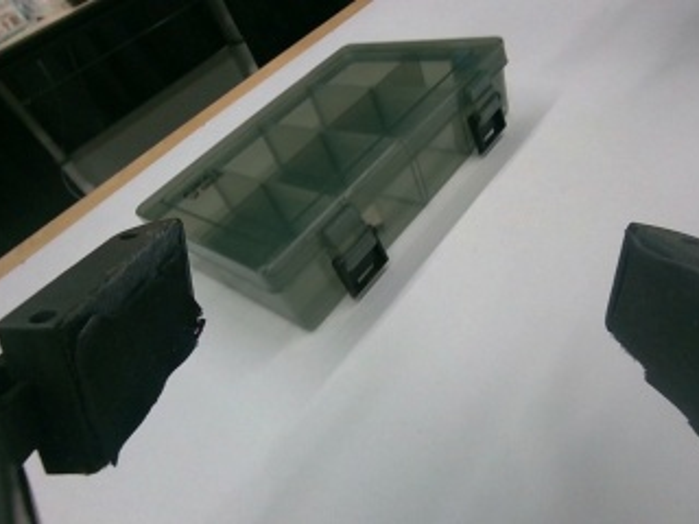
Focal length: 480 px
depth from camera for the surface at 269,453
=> About 0.187 m
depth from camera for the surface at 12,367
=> About 0.065 m
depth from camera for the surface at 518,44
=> About 0.361 m
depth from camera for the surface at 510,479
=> About 0.149 m
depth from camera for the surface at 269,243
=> About 0.205 m
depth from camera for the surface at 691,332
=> About 0.073 m
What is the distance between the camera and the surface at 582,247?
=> About 0.203 m
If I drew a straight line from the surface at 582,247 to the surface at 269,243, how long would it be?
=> About 0.136 m
